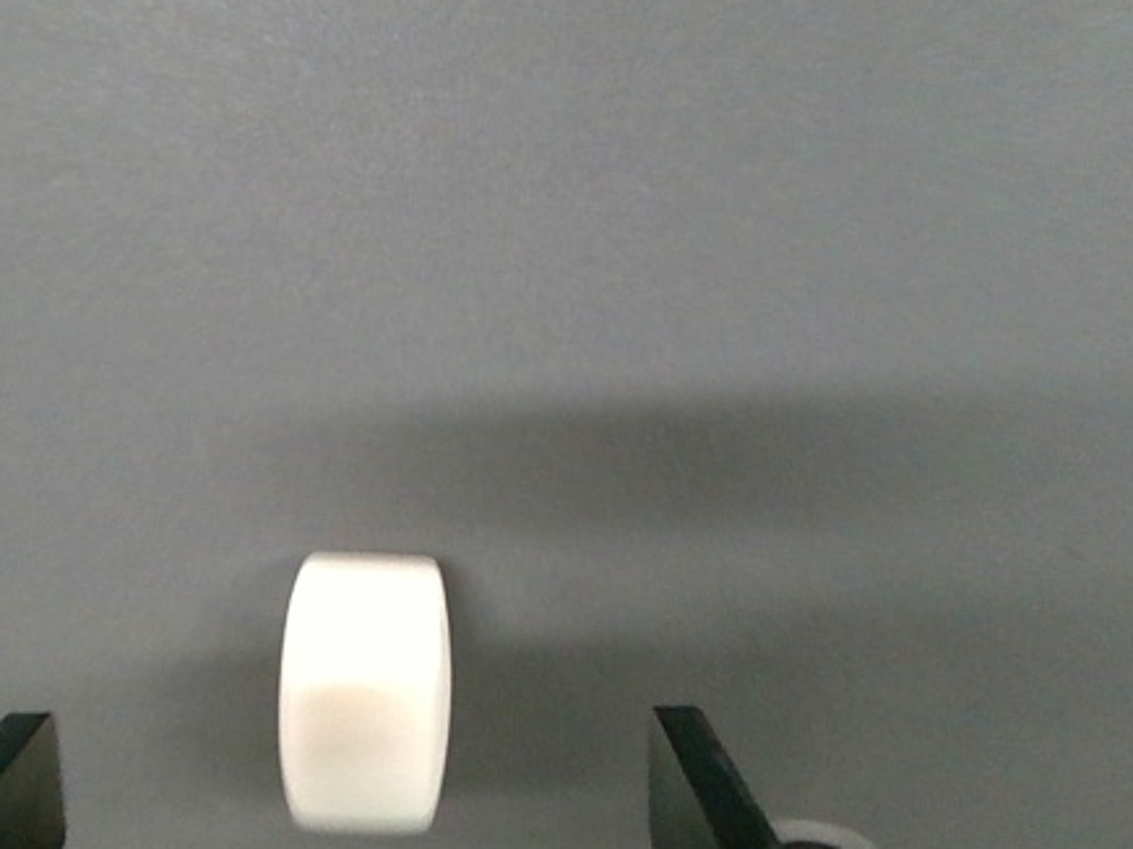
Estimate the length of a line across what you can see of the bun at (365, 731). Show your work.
True size ≈ 6.2 cm
Opposite edges: (365, 553), (365, 834)
Size in pixels = 834 − 553 = 281 px
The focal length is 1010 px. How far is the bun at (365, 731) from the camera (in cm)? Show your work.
Distance = focal length × true size / size in pixels = 1010 × 6.2 / 281 = 22.3 cm
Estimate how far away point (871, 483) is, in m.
0.236
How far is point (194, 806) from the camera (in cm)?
25.2
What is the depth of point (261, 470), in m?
0.238
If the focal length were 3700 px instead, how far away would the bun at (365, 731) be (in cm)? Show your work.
Distance = focal length × true size / size in pixels = 3700 × 6.2 / 281 = 81.6 cm
